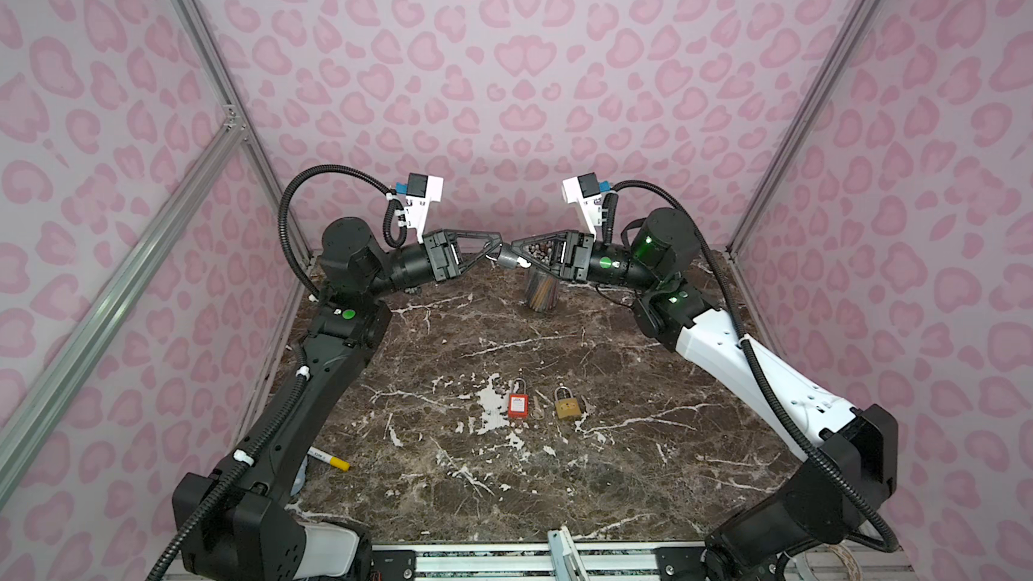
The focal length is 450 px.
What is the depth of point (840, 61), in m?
0.854
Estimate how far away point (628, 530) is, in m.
0.797
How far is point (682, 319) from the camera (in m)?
0.551
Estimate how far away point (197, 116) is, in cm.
84.4
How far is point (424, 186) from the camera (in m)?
0.588
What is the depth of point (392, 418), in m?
0.929
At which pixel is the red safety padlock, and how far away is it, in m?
(519, 405), 0.925 m
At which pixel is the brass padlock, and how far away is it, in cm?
(567, 406), 92.9 cm
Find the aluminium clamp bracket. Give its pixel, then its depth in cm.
(570, 575), 72.6 cm
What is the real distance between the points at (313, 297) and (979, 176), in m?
0.951
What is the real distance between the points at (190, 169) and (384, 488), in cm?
68.5
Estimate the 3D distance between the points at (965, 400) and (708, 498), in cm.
41.0
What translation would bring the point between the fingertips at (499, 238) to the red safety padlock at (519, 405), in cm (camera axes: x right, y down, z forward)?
4.3, 30.9, 30.3
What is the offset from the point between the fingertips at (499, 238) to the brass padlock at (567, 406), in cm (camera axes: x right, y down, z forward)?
14.3, 31.2, 30.7
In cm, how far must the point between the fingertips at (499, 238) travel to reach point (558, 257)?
8.7
